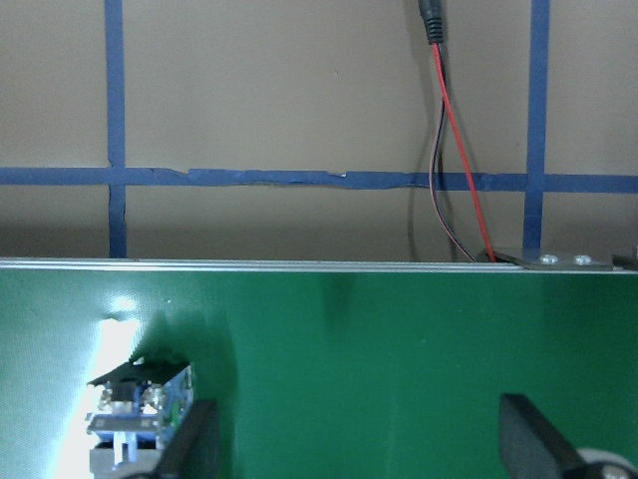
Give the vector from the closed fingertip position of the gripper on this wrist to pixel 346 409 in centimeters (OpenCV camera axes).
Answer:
(-0.1, 1.5, 4.0)

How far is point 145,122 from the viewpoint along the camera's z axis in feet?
0.856

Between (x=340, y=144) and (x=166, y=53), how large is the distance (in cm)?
10.9

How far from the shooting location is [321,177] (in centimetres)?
26.1

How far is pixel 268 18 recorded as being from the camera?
9.99 inches

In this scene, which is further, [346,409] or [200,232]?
[200,232]

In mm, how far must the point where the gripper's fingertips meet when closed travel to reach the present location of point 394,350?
43

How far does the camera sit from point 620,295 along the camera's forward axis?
19.1 cm

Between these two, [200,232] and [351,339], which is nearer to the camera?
[351,339]

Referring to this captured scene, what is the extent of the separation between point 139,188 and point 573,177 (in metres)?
0.244

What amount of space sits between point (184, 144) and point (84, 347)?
12.1 centimetres

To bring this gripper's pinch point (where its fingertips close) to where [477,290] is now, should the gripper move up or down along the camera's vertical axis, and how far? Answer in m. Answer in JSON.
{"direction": "up", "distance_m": 0.037}

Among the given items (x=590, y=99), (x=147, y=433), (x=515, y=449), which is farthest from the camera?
(x=590, y=99)

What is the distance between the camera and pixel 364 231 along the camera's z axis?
0.263m

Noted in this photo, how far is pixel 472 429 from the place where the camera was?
199 millimetres

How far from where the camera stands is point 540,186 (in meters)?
0.257

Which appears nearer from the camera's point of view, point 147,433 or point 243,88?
point 147,433

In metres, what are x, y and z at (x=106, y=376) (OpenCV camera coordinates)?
(-0.086, 0.055, 0.186)

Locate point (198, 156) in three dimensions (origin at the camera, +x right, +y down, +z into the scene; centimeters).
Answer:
(-6.9, -4.8, 26.2)

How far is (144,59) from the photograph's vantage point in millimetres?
258

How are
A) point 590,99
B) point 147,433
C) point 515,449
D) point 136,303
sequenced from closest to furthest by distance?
point 515,449 → point 147,433 → point 136,303 → point 590,99

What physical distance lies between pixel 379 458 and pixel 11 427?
0.541 feet

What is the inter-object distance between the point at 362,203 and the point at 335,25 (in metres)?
0.098

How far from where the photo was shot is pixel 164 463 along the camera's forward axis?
0.366 ft

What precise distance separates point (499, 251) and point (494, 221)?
0.022m

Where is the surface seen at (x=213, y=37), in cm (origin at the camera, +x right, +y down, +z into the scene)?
(-5.9, -11.3, 25.6)

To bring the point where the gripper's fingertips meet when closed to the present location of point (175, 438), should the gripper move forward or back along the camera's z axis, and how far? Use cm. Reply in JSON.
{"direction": "back", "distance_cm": 4.0}
